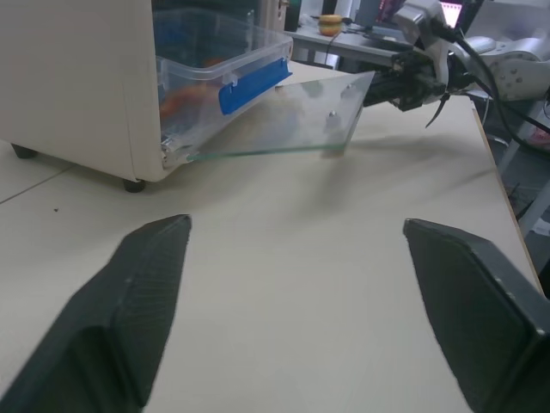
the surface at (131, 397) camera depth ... 6.5 centimeters
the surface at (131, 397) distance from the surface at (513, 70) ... 47.2 centimeters
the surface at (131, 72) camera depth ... 22.3 centimeters
